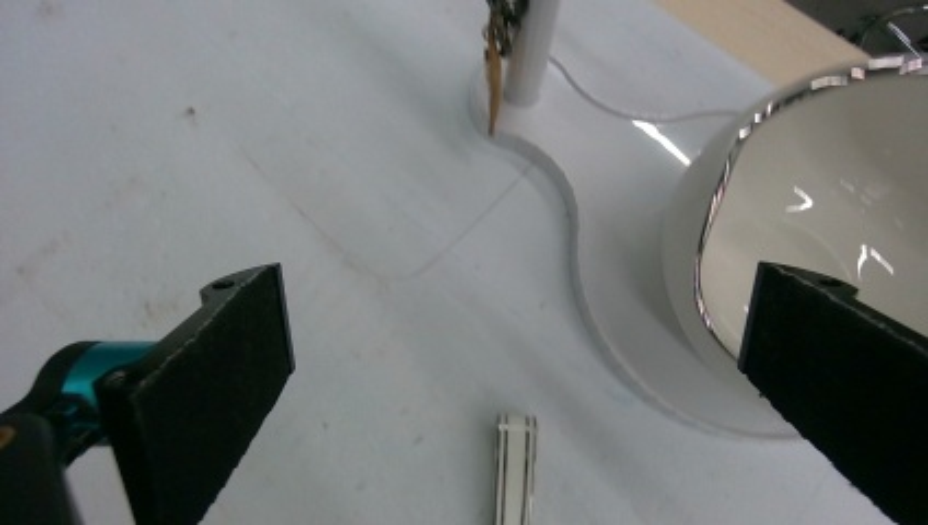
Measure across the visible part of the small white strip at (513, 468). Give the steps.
Real size ≈ 1.6 cm
Edges: (498, 468), (533, 470)
Size in pixels = sqrt((533 - 498)^2 + (470 - 468)^2) = 35 px
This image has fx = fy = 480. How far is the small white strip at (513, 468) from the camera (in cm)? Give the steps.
Depth = focal length * real size / size in pixels = 480 * 1.6 / 35 = 21.9 cm
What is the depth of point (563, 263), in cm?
24.4
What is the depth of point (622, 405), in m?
0.224
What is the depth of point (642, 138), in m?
0.250
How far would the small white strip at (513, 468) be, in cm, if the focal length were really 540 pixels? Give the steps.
Depth = focal length * real size / size in pixels = 540 * 1.6 / 35 = 24.7 cm
